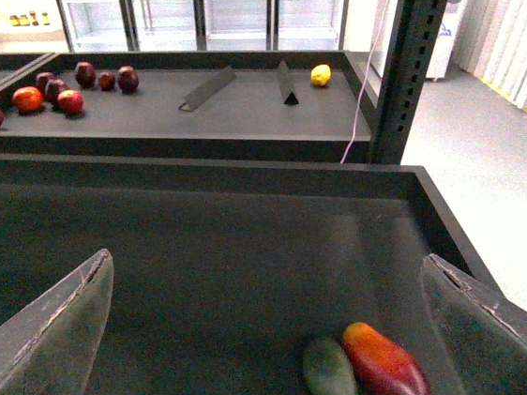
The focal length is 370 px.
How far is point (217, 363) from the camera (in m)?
0.49
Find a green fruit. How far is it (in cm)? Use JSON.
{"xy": [325, 365], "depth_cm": 44.0}
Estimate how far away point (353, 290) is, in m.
0.59
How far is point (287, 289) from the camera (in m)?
0.60
